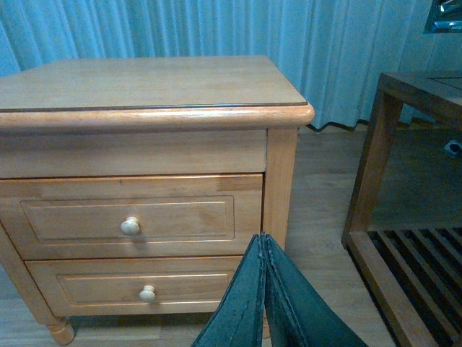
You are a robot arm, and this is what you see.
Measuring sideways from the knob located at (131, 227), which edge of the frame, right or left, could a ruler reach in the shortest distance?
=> left
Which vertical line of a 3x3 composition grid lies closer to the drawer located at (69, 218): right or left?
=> left
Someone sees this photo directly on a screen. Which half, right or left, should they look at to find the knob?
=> left
